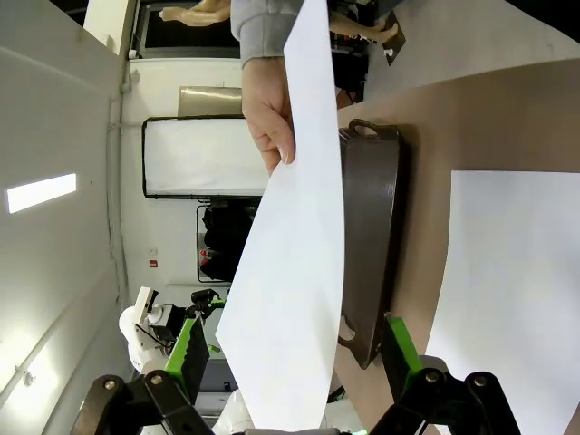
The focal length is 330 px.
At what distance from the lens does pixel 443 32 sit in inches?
57.02

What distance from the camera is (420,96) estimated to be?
39.0 cm

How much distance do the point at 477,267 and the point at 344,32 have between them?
83.14 inches

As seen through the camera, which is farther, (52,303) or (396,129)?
(52,303)

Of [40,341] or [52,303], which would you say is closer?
[40,341]

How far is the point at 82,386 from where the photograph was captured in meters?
2.54

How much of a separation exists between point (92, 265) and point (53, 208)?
106.8 centimetres

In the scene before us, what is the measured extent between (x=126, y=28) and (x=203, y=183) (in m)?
2.24

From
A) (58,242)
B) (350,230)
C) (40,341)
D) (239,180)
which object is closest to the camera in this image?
(350,230)

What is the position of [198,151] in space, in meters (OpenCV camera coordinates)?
(-1.133, -0.890, 3.758)

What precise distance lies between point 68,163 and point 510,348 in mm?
3364

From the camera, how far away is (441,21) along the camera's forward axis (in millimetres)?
1442

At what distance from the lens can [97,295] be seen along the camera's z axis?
3.25m

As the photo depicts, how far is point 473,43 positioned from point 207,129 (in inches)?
123.02

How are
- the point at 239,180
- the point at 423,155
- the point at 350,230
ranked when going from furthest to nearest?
the point at 239,180 > the point at 350,230 > the point at 423,155

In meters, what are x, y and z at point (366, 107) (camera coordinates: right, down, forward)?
(0.132, -0.212, 0.552)

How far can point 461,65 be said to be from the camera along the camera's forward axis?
4.427 ft

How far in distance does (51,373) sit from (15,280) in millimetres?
889

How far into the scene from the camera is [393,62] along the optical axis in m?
2.05

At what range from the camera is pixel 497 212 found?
0.868 feet

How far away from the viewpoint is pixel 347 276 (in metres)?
0.65

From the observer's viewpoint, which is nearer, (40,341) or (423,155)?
(423,155)

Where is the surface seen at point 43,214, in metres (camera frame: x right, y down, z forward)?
(-2.074, -0.096, 2.161)
